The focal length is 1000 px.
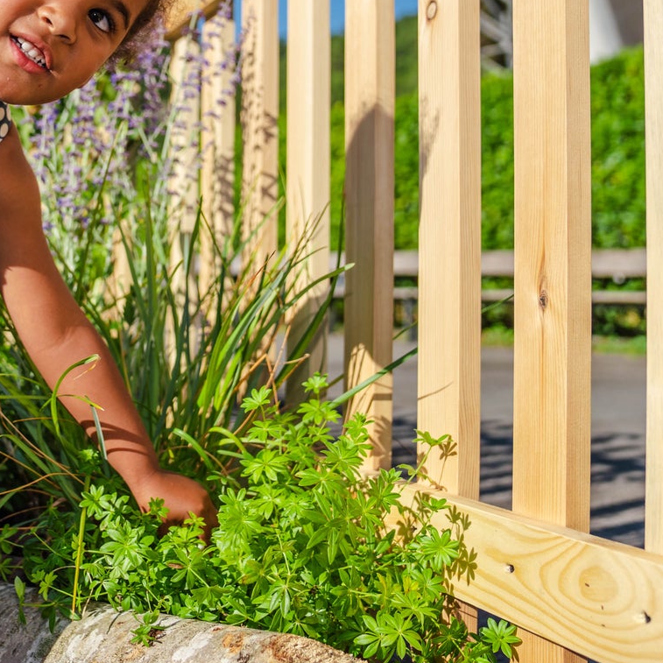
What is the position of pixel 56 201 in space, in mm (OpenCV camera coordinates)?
(-756, -357, 2673)

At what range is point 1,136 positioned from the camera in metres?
1.80

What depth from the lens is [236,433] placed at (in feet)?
6.74

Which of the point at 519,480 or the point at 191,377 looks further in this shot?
the point at 191,377

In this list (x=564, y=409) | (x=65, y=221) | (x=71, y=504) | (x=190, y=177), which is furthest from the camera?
(x=190, y=177)

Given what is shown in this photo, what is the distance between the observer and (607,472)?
3903mm

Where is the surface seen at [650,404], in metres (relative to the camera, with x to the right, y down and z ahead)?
(0.41, 0.09, 1.36)

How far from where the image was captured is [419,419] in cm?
189

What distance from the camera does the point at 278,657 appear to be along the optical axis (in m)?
1.32

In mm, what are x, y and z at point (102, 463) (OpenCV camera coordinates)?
(-422, 241, 1842)

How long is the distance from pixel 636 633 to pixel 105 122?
1962 millimetres

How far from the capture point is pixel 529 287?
5.17 ft

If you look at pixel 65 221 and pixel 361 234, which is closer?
pixel 361 234

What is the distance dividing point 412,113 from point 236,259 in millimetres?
7899

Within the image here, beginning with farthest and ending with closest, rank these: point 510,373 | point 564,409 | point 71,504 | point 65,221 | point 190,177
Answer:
point 510,373 → point 190,177 → point 65,221 → point 71,504 → point 564,409

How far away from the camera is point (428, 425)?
1.84 metres

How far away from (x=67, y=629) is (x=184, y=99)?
5.81 feet

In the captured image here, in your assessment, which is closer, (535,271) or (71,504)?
(535,271)

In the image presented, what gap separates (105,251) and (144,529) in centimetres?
137

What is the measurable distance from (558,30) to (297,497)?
0.79 meters

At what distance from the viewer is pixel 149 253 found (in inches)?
86.7

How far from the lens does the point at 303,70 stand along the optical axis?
7.88ft

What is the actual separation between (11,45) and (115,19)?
0.62 feet
